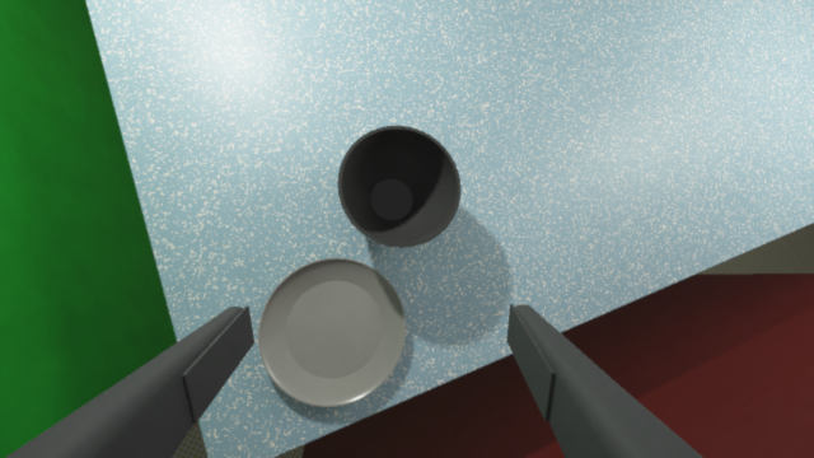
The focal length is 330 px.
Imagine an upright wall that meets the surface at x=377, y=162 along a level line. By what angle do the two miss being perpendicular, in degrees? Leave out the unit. 51
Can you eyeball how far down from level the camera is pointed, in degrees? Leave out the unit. 76
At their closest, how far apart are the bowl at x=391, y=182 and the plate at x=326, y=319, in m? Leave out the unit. 0.044
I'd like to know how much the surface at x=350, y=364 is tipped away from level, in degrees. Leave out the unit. 0
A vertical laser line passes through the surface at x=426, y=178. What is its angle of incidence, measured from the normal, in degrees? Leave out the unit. 51
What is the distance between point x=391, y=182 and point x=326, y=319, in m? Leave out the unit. 0.225
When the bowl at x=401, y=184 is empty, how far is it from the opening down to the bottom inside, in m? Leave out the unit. 0.083
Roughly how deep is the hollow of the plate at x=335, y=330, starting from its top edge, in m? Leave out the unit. 0.014
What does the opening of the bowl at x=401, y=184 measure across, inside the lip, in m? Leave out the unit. 0.153
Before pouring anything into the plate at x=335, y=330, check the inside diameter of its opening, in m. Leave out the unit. 0.195
